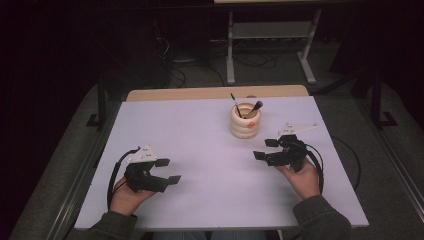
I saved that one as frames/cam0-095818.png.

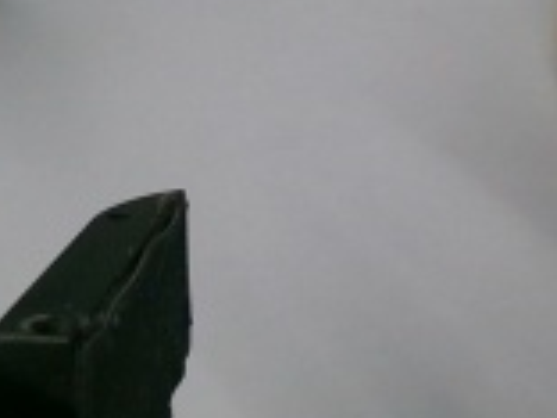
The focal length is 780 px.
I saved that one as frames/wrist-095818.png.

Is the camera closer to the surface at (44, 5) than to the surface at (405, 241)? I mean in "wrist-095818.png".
nope

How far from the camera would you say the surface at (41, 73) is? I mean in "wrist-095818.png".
29.5 cm

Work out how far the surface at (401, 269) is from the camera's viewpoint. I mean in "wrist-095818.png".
20.2 cm

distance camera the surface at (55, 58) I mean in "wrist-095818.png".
29.8 cm

